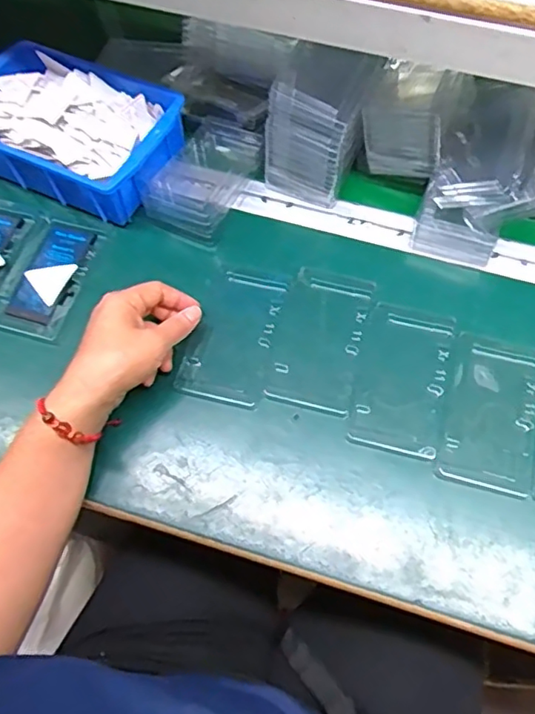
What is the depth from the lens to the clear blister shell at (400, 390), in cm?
48.2
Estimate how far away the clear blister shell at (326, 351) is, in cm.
49.9
